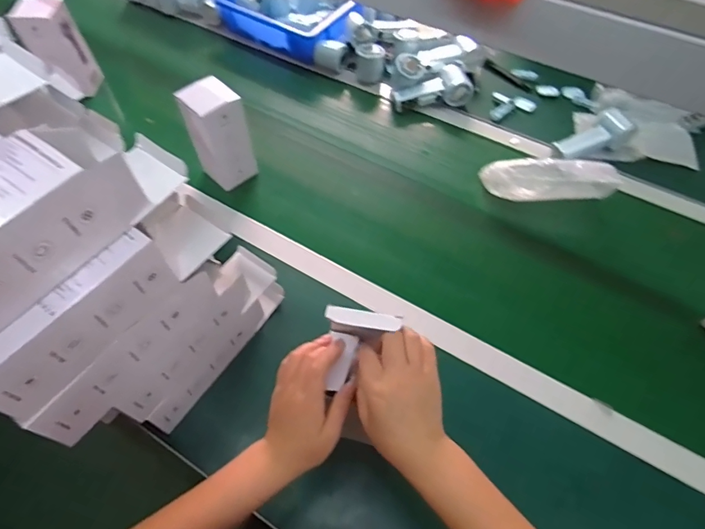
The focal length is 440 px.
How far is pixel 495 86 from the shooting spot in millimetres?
922

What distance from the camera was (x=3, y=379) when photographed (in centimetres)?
32.1

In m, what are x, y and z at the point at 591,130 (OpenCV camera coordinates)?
(0.455, -0.256, 0.820)

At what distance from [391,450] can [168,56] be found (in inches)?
49.72

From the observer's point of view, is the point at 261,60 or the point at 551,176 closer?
the point at 551,176

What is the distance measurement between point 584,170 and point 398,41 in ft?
1.604

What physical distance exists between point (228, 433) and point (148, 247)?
1.110ft

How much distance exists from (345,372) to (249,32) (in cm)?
89.8

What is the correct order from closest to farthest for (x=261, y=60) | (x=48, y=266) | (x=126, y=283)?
(x=48, y=266), (x=126, y=283), (x=261, y=60)

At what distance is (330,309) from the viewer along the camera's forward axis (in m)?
0.389

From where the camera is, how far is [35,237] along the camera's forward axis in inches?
12.14

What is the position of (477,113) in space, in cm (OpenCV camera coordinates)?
(25.5, -30.8, 88.1)

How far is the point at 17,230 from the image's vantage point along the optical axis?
0.296 metres

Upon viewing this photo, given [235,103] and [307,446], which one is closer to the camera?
[307,446]

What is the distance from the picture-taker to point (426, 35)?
3.155ft

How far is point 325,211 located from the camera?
78.3 centimetres

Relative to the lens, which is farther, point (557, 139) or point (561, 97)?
point (561, 97)

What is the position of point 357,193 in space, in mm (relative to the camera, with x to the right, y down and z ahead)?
(9, -127, 776)

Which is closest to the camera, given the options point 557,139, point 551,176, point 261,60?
point 551,176

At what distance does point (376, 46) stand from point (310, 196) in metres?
0.405

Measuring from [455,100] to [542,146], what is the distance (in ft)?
0.665

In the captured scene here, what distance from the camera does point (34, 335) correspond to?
1.073 feet

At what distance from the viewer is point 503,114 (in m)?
0.872
